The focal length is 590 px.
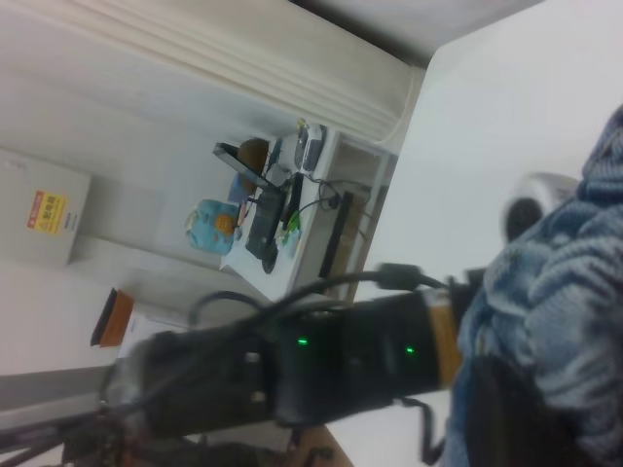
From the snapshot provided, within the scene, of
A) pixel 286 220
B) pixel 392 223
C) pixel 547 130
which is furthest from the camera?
pixel 286 220

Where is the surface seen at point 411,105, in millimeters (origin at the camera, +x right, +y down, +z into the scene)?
(183, -234, 1036)

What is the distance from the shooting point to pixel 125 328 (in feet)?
10.388

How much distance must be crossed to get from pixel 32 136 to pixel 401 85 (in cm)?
258.0

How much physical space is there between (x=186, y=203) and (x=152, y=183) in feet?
0.689

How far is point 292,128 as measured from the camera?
2.371m

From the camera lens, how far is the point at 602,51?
0.557 meters

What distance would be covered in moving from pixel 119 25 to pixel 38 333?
2923 millimetres

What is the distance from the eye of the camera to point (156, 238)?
331.8 cm

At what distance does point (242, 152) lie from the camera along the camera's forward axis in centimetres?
273.8

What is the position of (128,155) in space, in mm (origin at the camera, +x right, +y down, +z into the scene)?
(-940, -447, 3151)

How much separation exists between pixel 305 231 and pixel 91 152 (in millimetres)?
1801

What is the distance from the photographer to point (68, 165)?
123.41 inches

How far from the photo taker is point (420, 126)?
890mm

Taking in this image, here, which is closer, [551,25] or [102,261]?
[551,25]

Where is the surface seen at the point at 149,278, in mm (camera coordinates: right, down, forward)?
(-894, 225, 3379)

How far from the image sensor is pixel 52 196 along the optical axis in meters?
3.174

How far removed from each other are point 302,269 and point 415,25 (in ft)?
3.168

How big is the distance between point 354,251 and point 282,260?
0.237 m

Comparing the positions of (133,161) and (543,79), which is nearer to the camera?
(543,79)

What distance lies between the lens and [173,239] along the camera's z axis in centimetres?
333.0

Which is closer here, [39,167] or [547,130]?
[547,130]

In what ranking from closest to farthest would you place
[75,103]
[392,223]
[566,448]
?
1. [566,448]
2. [392,223]
3. [75,103]
